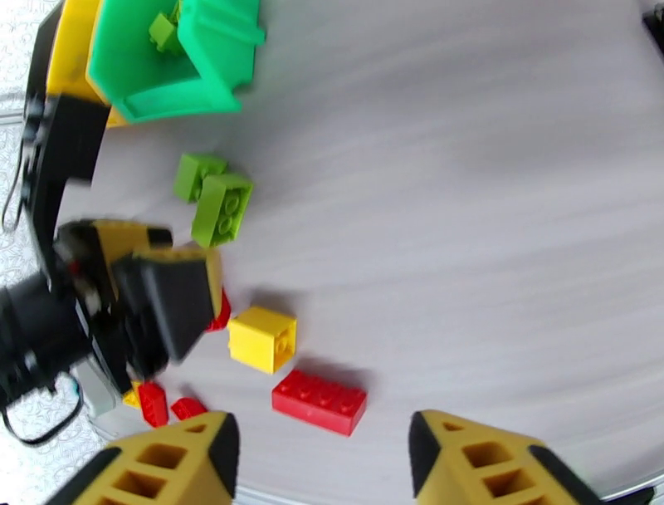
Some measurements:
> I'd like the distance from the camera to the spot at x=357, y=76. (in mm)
191 mm.
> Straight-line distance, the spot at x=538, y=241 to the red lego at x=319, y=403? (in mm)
176 mm.
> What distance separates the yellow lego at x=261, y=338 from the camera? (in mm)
227 mm.
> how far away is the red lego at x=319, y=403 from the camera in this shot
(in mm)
227 mm.
